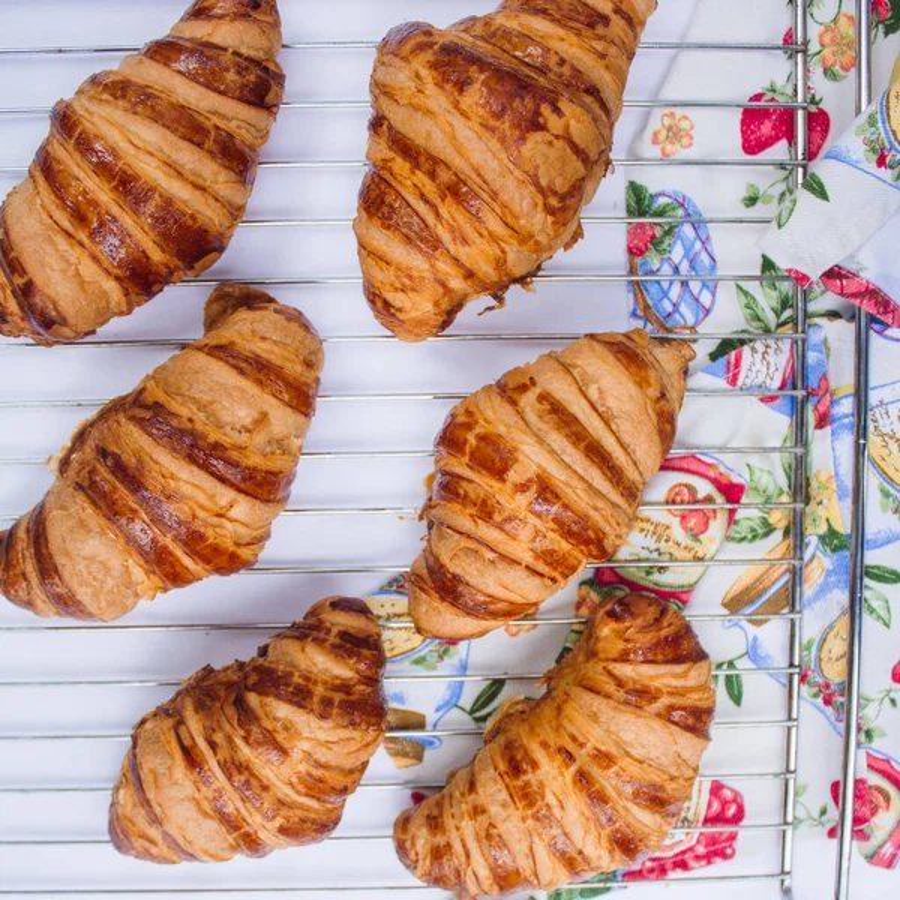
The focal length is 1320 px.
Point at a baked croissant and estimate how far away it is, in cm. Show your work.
Location: (575, 762)
Opposite edges: (446, 888), (698, 645)
Span in pixels = √((698 − 446)² + (888 − 645)²) = 350 px
True span ≈ 13.5 cm
Distance from the camera = focal length × true span ÷ span in pixels = 1320 × 13.5 ÷ 350 = 50.9 cm
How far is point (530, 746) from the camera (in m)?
0.513
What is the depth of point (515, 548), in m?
0.482
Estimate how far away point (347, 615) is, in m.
0.514
